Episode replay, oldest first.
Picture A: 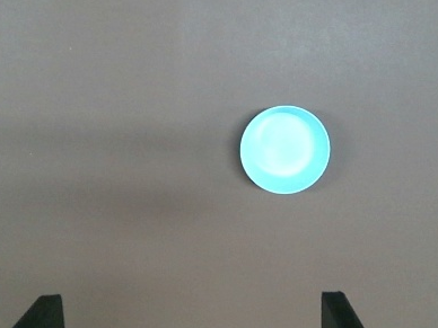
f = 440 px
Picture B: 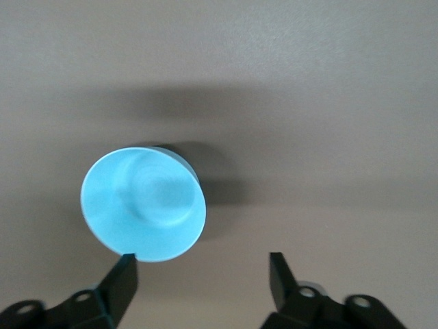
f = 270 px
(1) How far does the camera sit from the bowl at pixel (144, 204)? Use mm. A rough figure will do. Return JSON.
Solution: {"answer_mm": 305}
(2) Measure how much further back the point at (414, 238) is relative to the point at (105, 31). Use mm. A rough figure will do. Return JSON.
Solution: {"answer_mm": 52}
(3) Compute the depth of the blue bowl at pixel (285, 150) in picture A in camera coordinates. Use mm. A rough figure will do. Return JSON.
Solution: {"answer_mm": 626}
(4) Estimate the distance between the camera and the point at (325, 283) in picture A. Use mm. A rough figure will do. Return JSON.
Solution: {"answer_mm": 678}
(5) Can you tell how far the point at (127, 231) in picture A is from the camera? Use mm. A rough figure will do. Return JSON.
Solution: {"answer_mm": 675}
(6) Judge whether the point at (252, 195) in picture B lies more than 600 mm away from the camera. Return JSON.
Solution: {"answer": false}
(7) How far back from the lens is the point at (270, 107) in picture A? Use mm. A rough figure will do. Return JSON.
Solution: {"answer_mm": 625}
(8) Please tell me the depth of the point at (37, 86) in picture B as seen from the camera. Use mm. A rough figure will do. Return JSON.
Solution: {"answer_mm": 273}
